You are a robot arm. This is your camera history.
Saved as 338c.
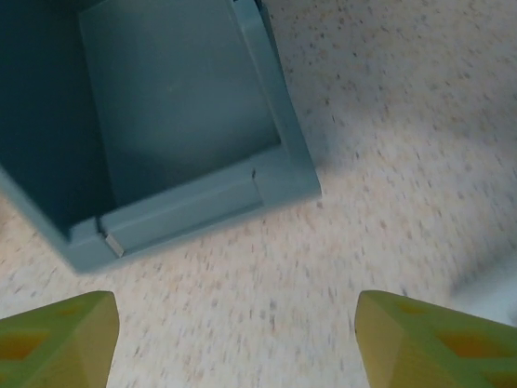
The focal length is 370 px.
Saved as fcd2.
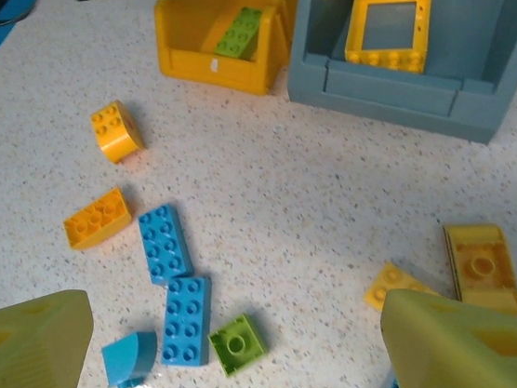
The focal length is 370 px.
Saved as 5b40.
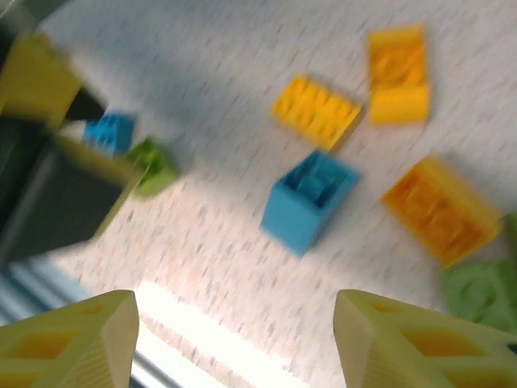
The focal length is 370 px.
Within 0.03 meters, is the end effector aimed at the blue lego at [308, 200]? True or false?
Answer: False.
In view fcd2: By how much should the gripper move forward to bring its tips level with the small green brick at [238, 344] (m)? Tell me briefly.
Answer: 0.112 meters in the pointing direction.
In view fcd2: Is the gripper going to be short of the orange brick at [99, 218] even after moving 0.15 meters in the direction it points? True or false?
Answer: True.
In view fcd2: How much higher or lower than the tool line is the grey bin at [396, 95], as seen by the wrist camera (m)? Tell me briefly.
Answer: Roughly 0.006 meters up.
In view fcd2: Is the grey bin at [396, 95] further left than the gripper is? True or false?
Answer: False.
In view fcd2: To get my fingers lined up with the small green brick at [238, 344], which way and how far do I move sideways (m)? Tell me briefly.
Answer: Close to 0.004 meters right.
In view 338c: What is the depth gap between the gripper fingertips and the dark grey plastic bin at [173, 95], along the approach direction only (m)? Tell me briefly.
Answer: Roughly 0.208 meters.
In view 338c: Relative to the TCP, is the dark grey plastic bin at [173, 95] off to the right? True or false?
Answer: False.
